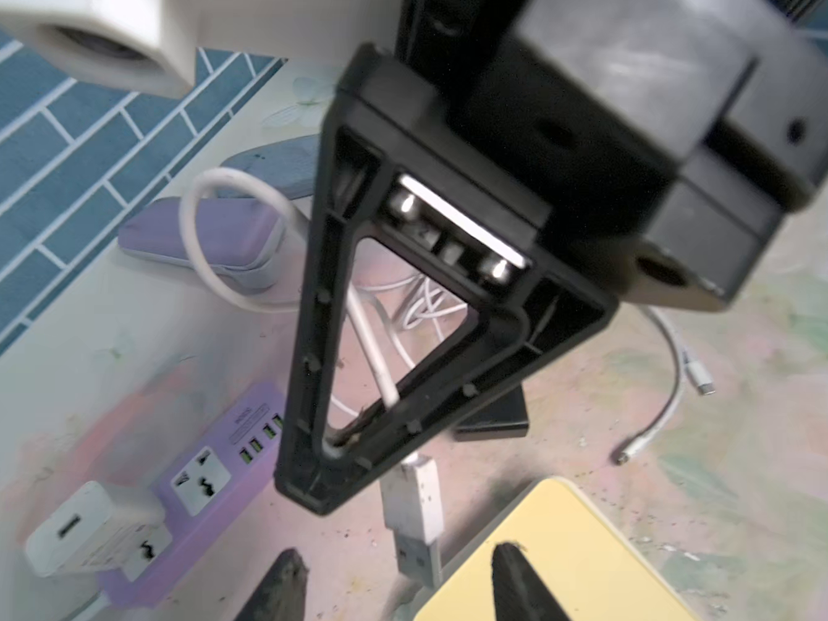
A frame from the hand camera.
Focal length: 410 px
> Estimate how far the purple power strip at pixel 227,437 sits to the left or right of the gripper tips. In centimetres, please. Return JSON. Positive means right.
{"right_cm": -12.3}
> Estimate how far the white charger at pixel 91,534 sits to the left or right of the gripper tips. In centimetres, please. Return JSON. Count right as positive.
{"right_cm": -16.8}
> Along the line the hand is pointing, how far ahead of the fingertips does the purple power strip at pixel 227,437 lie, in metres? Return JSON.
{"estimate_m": 0.169}
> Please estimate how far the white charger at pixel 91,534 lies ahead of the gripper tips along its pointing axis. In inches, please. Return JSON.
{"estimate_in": 3.6}
